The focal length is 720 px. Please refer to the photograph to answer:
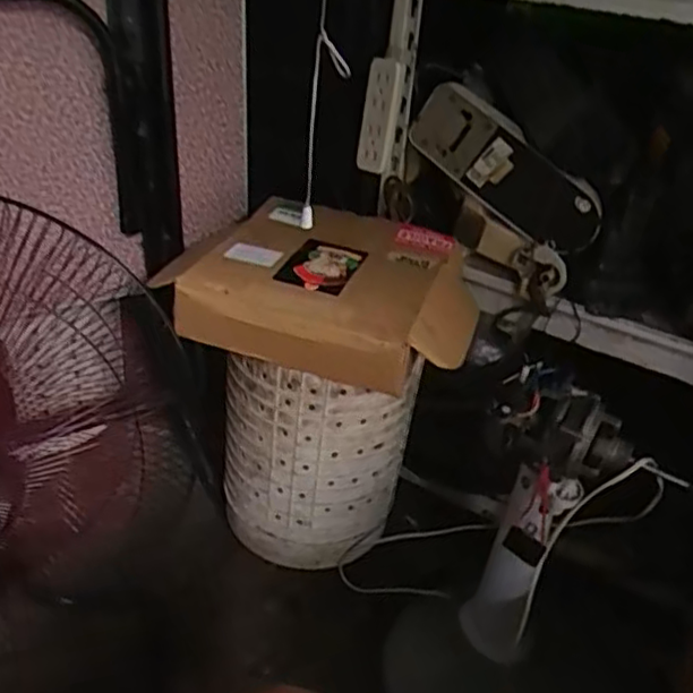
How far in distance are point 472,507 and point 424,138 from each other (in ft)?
1.861

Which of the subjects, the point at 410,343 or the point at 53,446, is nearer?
the point at 410,343

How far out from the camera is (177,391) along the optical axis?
1.100 metres

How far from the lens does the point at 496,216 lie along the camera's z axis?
3.104ft

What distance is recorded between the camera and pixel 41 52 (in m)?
0.751

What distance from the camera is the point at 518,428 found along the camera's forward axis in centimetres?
69.6

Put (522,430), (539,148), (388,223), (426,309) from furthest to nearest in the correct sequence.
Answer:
(388,223) → (539,148) → (426,309) → (522,430)

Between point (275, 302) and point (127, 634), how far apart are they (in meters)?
0.507

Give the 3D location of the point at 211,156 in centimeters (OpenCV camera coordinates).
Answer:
(-18.1, -25.4, 96.5)

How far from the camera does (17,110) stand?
771 mm

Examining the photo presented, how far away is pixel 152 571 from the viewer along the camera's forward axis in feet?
3.285

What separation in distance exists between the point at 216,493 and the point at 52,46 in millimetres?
683

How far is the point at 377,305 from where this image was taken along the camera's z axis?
2.567ft

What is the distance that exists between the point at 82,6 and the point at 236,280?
308 mm

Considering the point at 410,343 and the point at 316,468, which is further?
the point at 316,468

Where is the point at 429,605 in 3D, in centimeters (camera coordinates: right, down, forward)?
(11.4, 35.3, 98.5)

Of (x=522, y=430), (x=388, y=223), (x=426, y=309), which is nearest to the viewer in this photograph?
(x=522, y=430)

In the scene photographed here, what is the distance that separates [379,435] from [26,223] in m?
0.485

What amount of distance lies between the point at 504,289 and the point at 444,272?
0.436ft

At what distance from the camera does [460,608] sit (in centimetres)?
95.7

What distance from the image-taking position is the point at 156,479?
115.6 cm

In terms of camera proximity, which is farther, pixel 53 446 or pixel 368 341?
pixel 53 446

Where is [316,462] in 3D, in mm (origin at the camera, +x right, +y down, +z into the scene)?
(-37, 144, 897)
